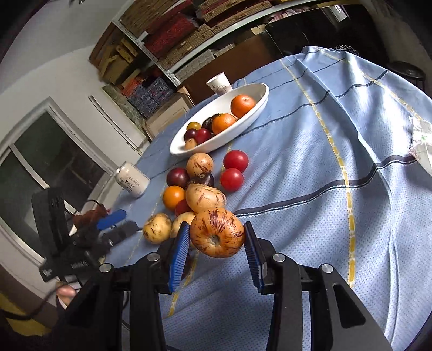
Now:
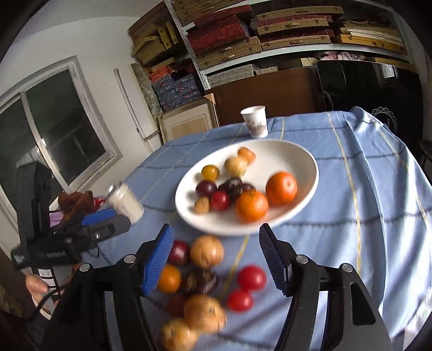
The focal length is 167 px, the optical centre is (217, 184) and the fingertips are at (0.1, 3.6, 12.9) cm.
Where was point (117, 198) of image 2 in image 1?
[124, 171]
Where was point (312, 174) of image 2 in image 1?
[264, 91]
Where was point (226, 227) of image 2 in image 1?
[209, 144]
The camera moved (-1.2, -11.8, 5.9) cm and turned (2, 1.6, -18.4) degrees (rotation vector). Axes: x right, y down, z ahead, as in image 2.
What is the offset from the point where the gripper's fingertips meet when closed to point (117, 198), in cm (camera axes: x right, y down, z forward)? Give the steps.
Same point in image 1: (124, 171)
Lens distortion: too large to triangulate
Estimated depth ~ 30.0 cm
Right of the camera ~ -20.6 cm
Down from the camera ~ 3.0 cm
Offset = (right, down, depth) - fingertips = (-20.6, 3.0, 30.0) - (0.1, 3.6, 12.9) = (-20.7, -0.6, 17.1) cm
Is that point where the fingertips would close? no
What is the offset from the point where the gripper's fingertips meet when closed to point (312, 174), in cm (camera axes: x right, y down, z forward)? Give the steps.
Same point in image 1: (264, 91)
Lens distortion: too large to triangulate
Estimated depth ~ 22.6 cm
Right of the camera ~ 14.6 cm
Down from the camera ~ -1.4 cm
Offset = (right, down, depth) - fingertips = (14.6, -1.4, 22.6) - (0.1, 3.6, 12.9) = (14.5, -5.0, 9.7) cm
Is that point where the fingertips would close? no
